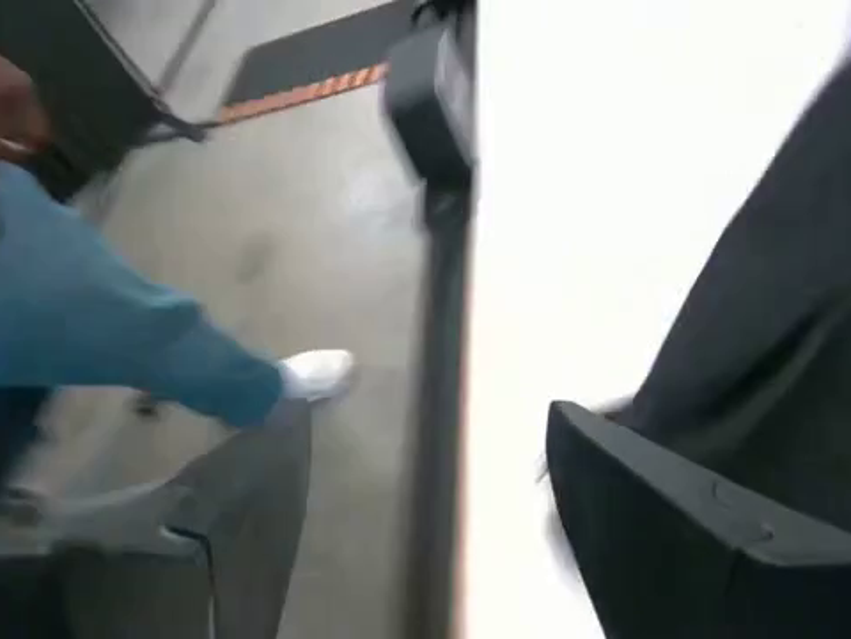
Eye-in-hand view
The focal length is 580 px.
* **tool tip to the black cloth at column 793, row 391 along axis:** 43mm
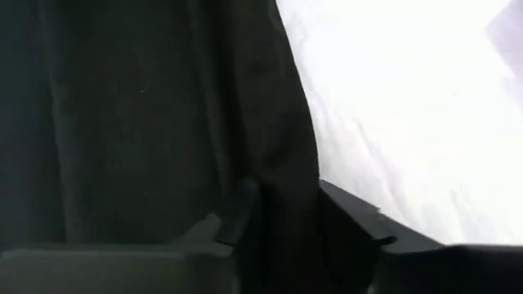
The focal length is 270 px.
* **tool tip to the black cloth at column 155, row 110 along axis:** 25mm
